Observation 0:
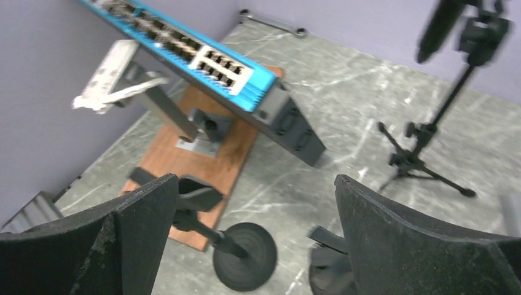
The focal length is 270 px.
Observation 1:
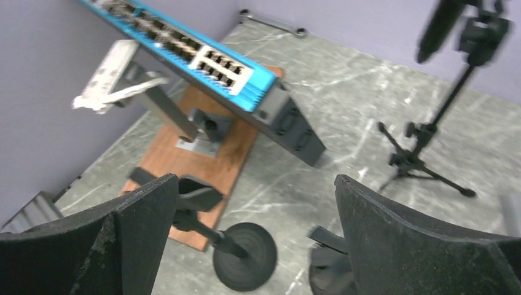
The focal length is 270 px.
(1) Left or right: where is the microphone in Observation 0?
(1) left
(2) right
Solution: (2)
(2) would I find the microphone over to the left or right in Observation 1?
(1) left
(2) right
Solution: (2)
